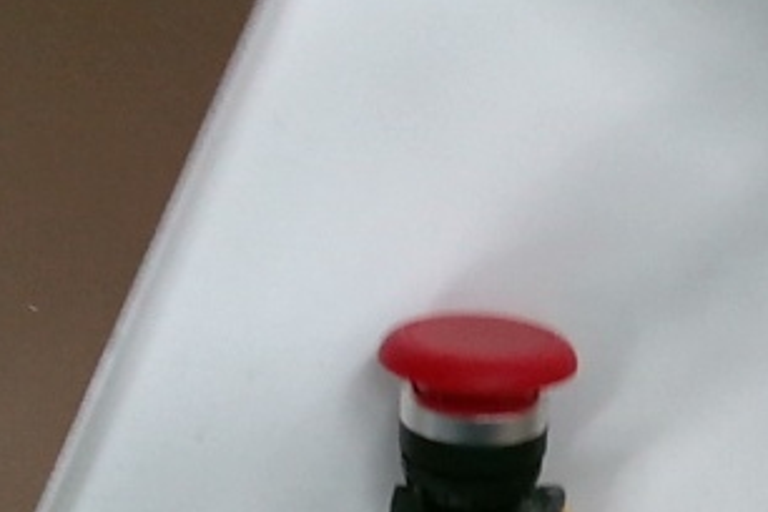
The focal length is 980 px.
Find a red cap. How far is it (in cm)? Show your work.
Location: (473, 365)
Opposite edges: (385, 365), (576, 365)
Size in pixels = 576 - 385 = 191 px
True size ≈ 4.1 cm
Distance = focal length × true size / size in pixels = 980 × 4.1 / 191 = 21.0 cm
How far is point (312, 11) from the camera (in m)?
0.196
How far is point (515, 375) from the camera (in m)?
0.202
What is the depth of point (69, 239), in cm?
34.6
